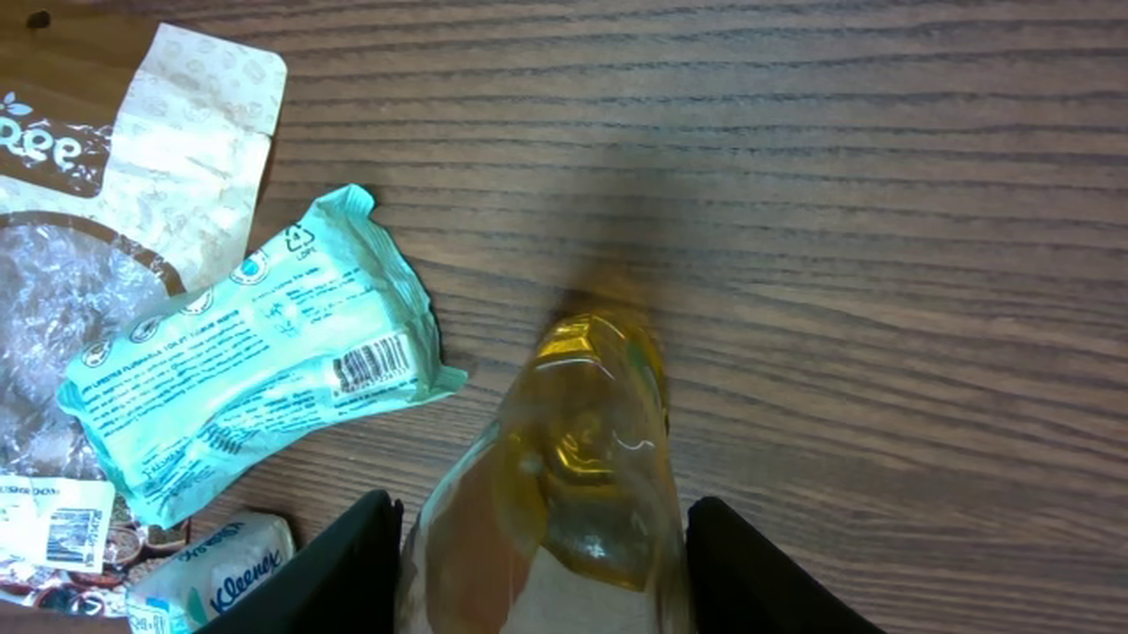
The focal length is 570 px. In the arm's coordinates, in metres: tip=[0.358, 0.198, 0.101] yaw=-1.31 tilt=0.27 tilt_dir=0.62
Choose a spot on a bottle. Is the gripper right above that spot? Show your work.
Bottle: at (547, 546)
Going straight down, the gripper lands at: (557, 523)
Offset right in the image ≈ 0.000 m
Offset up in the image ≈ 0.004 m
Image right, in the arm's axes = (cos(yaw), sin(yaw)) = (cos(-1.31), sin(-1.31)) = (0.258, -0.966)
Image up, in the arm's axes = (-sin(yaw), cos(yaw)) = (0.966, 0.258)
Move = offset right × image right + offset up × image up = 0.000 × (0.258, -0.966) + 0.004 × (0.966, 0.258) = (0.004, 0.001) m
Target = tip + move = (0.358, 0.198) + (0.004, 0.001) = (0.362, 0.199) m
Distance to move = √(0.004² + 0.001²) = 0.004 m
Lined up (within 0.02 m)? 0.004 < 0.02, so yes
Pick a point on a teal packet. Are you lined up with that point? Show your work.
Teal packet: at (275, 354)
Going straight down, the gripper lands at: (557, 523)
Offset right in the image ≈ -0.101 m
Offset up in the image ≈ 0.005 m
Image right, in the arm's axes = (cos(yaw), sin(yaw)) = (cos(-1.31), sin(-1.31)) = (0.258, -0.966)
Image up, in the arm's axes = (-sin(yaw), cos(yaw)) = (0.966, 0.258)
Move = offset right × image right + offset up × image up = -0.101 × (0.258, -0.966) + 0.005 × (0.966, 0.258) = (-0.021, 0.099) m
Target = tip + move = (0.358, 0.198) + (-0.021, 0.099) = (0.337, 0.297) m
Distance to move = √((-0.021)² + 0.099²) = 0.101 m
Lined up (within 0.02 m)? 0.101 ≥ 0.02, so no
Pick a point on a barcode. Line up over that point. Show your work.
Barcode: at (374, 363)
Going straight down, the gripper lands at: (557, 523)
Offset right in the image ≈ -0.070 m
Offset up in the image ≈ 0.002 m
Image right, in the arm's axes = (cos(yaw), sin(yaw)) = (cos(-1.31), sin(-1.31)) = (0.258, -0.966)
Image up, in the arm's axes = (-sin(yaw), cos(yaw)) = (0.966, 0.258)
Move = offset right × image right + offset up × image up = -0.070 × (0.258, -0.966) + 0.002 × (0.966, 0.258) = (-0.016, 0.068) m
Target = tip + move = (0.358, 0.198) + (-0.016, 0.068) = (0.342, 0.266) m
Distance to move = √((-0.016)² + 0.068²) = 0.070 m
Lined up to begin with (within 0.02 m)? 0.070 ≥ 0.02, so no
